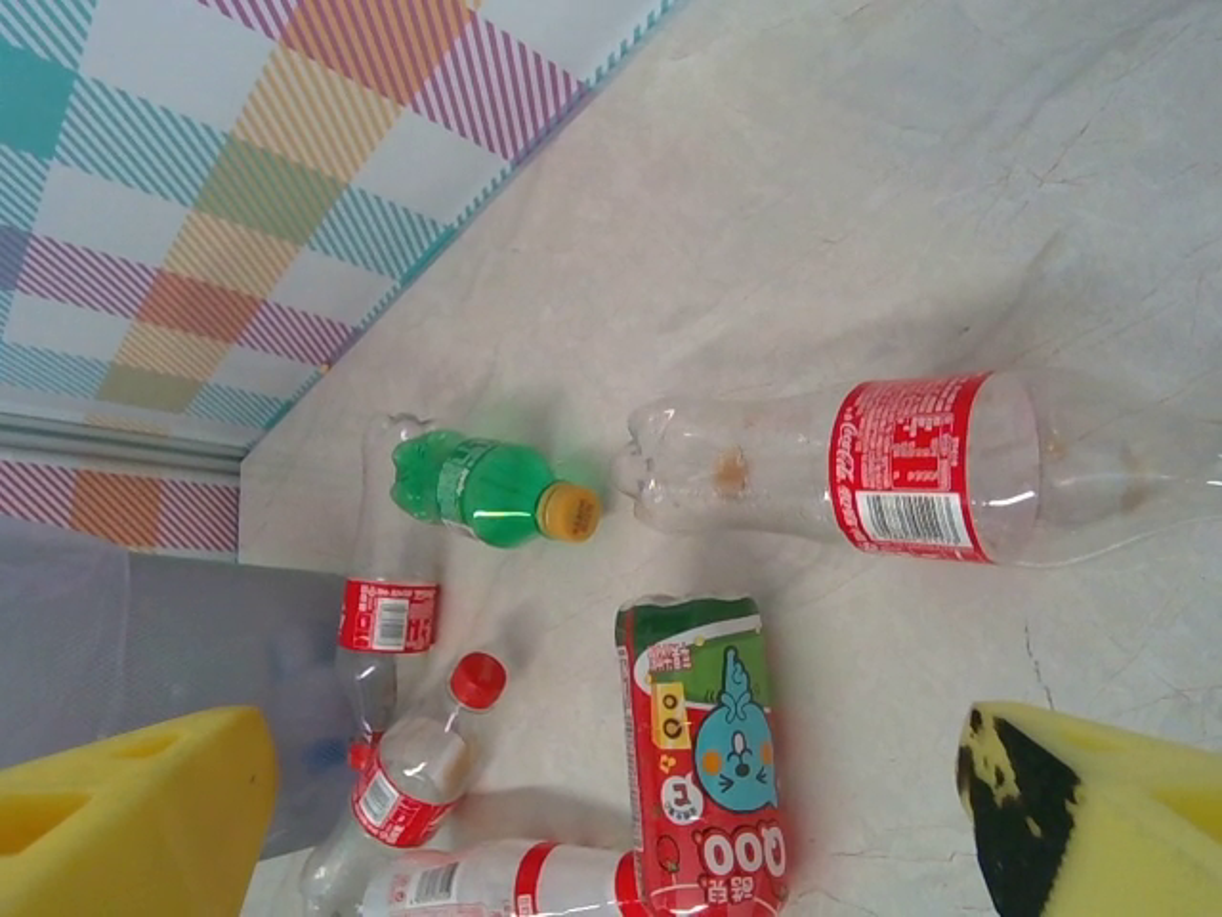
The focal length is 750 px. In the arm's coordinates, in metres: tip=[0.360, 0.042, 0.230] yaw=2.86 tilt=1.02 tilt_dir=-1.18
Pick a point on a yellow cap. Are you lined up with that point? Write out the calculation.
Yellow cap: at (569, 511)
Where the gripper would land if it went straight down: (1097, 693)
Offset right in the picture ≈ -0.217 m
Offset up in the picture ≈ 0.089 m
Picture right, in the arm's axes = (cos(yaw), sin(yaw)) = (cos(2.86), sin(2.86)) = (-0.961, 0.278)
Picture up, in the arm's axes = (-sin(yaw), cos(yaw)) = (-0.278, -0.961)
Move = offset right × picture right + offset up × picture up = -0.217 × (-0.961, 0.278) + 0.089 × (-0.278, -0.961) = (0.184, -0.146) m
New position = tip + move = (0.360, 0.042) + (0.184, -0.146) = (0.544, -0.104) m
Length of the move = √(0.184² + (-0.146)²) = 0.235 m
Lined up (within 0.02 m)? 0.235 ≥ 0.02, so no
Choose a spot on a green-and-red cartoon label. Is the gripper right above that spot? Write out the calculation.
Green-and-red cartoon label: at (707, 757)
Where the gripper would land if it went straight down: (1097, 693)
Offset right in the picture ≈ -0.121 m
Offset up in the picture ≈ -0.023 m
Picture right, in the arm's axes = (cos(yaw), sin(yaw)) = (cos(2.86), sin(2.86)) = (-0.961, 0.278)
Picture up, in the arm's axes = (-sin(yaw), cos(yaw)) = (-0.278, -0.961)
Move = offset right × picture right + offset up × picture up = -0.121 × (-0.961, 0.278) + (-0.023) × (-0.278, -0.961) = (0.123, -0.012) m
New position = tip + move = (0.360, 0.042) + (0.123, -0.012) = (0.483, 0.030) m
Length of the move = √(0.123² + (-0.012)²) = 0.124 m
Lined up (within 0.02 m)? 0.124 ≥ 0.02, so no
